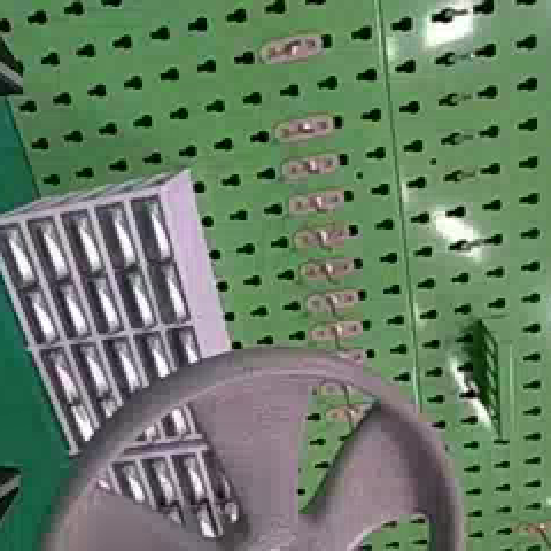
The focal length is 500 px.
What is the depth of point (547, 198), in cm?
66.7
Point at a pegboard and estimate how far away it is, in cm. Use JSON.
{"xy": [536, 138], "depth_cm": 64.2}
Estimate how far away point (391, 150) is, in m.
0.66
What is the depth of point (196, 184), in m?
0.69
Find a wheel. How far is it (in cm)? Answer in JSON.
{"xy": [246, 389], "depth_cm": 30.9}
